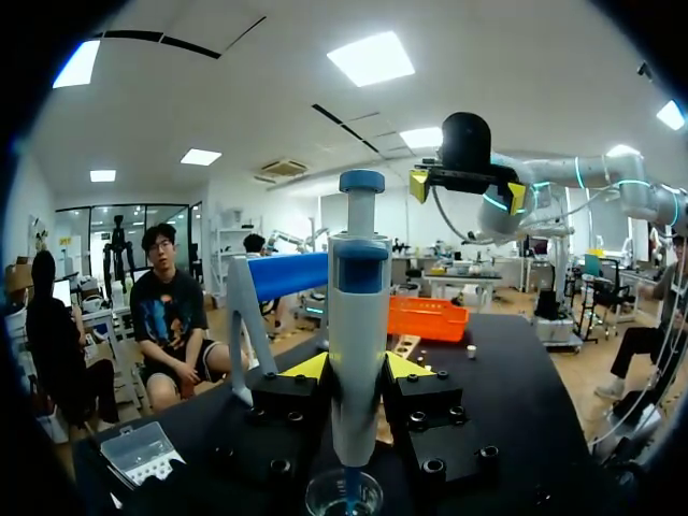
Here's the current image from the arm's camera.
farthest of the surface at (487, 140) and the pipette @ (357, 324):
The surface at (487, 140).
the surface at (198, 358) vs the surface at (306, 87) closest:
The surface at (198, 358).
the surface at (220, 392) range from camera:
0.36 m.
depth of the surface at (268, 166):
3.79 m.
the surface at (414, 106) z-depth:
2.07 m.
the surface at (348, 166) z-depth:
4.17 m.
